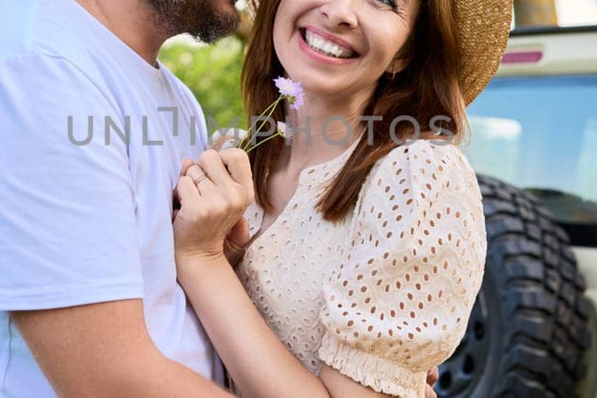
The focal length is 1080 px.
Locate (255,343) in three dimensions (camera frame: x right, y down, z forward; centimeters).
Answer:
(-7, 22, 166)

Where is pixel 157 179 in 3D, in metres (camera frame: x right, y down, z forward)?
(-0.21, -0.03, 1.63)

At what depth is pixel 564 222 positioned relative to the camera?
320 centimetres

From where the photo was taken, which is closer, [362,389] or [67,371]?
[67,371]

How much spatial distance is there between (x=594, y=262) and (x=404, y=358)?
1.54 metres

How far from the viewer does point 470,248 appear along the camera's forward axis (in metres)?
1.74

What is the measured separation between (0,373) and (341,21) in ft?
2.89

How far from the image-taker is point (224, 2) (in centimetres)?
174

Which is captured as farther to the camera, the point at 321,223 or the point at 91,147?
the point at 321,223

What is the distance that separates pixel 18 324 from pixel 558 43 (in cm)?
225

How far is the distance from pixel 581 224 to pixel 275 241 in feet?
4.92

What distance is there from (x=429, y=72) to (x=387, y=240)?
55 cm

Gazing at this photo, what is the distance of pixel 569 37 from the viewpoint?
3227 mm

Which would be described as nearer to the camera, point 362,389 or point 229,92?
point 362,389

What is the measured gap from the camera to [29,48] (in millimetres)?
1455

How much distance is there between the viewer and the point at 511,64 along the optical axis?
337cm

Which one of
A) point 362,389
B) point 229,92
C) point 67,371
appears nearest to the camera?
point 67,371

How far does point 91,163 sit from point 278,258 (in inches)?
22.2

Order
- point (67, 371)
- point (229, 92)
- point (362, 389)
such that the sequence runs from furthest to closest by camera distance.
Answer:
point (229, 92)
point (362, 389)
point (67, 371)

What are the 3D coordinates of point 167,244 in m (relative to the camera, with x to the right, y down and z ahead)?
(-0.20, 0.07, 1.63)

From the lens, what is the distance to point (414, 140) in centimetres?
190

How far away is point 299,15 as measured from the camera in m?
2.03

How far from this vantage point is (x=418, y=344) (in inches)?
65.7
